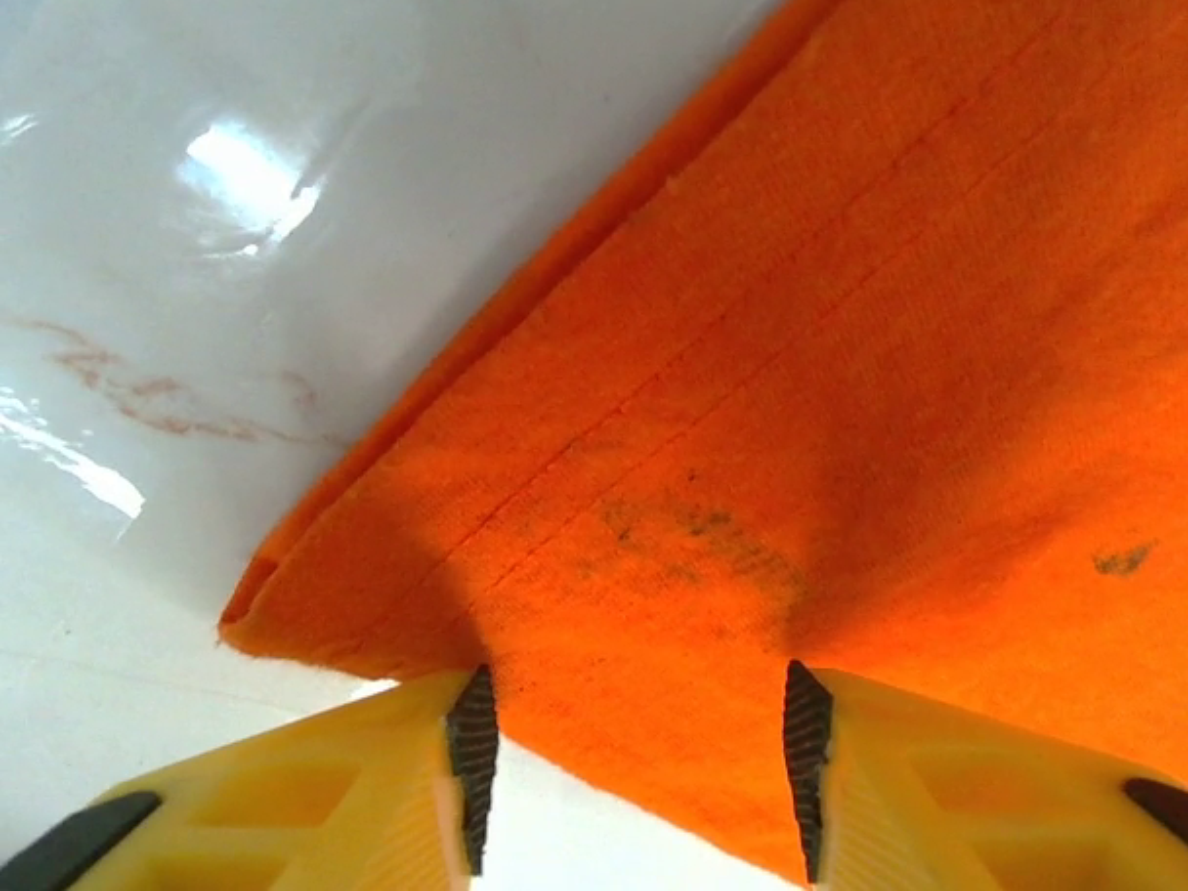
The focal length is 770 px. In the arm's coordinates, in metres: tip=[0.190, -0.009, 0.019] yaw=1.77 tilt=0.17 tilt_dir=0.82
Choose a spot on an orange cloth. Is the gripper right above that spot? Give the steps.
Orange cloth: at (870, 387)
Where the gripper would land: (635, 681)
Error right in the image ≈ 0.023 m
Error up in the image ≈ 0.041 m
Image right, in the arm's axes = (cos(yaw), sin(yaw)) = (cos(1.77), sin(1.77)) = (-0.198, 0.980)
Image up, in the arm's axes = (-sin(yaw), cos(yaw)) = (-0.980, -0.198)
Move = error right * image right + error up * image up = 0.023 * (-0.198, 0.980) + 0.041 * (-0.980, -0.198) = (-0.045, 0.014) m
Goal = tip + move = (0.190, -0.009) + (-0.045, 0.014) = (0.145, 0.005) m
Length of the move = sqrt((-0.045)^2 + 0.014^2) = 0.047 m
Lined up (within 0.02 m)? 0.047 >= 0.02, so no
